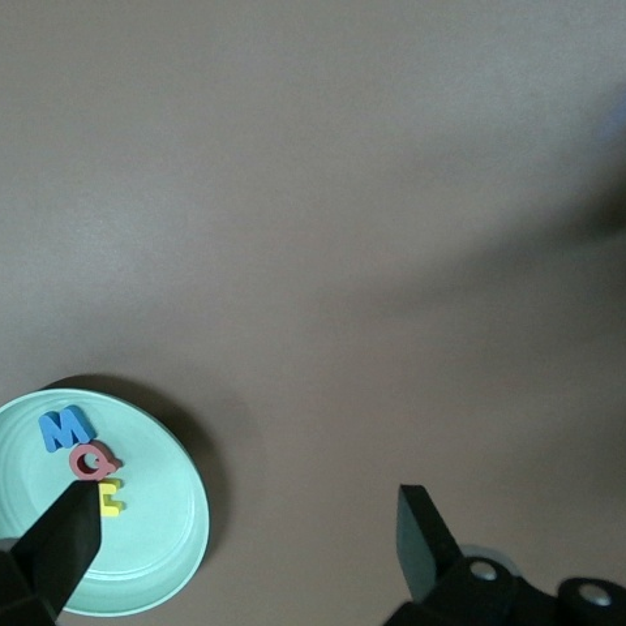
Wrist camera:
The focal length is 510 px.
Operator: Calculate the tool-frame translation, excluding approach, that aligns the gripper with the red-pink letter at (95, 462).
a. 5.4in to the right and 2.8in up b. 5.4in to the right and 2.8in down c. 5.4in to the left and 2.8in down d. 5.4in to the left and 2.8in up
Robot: c
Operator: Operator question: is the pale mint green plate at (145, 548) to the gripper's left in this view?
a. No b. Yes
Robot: b
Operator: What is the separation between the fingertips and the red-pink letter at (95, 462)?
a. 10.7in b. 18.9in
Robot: a
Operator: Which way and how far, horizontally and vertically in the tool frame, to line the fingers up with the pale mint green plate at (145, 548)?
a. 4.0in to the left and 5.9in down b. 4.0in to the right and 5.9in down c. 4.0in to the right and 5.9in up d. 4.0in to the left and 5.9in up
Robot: a
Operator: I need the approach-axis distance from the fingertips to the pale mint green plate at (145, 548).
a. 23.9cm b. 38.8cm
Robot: a
